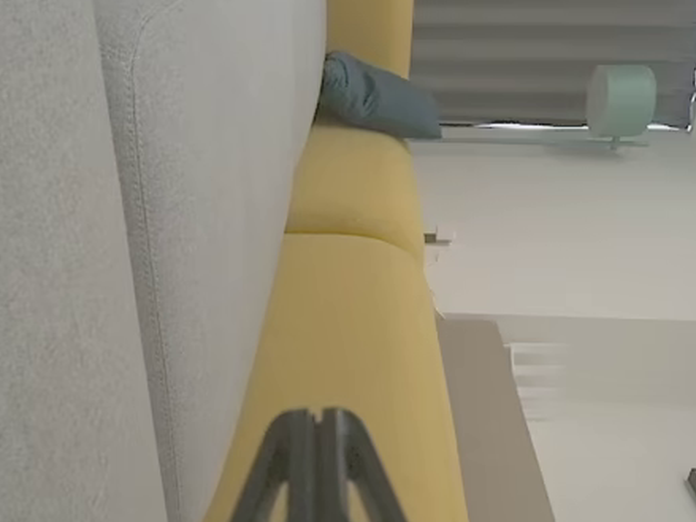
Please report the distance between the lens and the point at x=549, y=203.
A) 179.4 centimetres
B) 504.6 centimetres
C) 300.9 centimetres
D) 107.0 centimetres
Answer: C
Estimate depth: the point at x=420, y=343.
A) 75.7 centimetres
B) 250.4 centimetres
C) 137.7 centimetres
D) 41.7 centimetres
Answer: C
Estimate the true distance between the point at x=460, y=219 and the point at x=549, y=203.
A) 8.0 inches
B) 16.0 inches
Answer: B
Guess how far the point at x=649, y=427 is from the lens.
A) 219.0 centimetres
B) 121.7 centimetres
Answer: A
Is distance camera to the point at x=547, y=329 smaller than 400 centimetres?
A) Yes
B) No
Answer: A
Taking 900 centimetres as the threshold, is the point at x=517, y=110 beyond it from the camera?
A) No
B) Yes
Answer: A
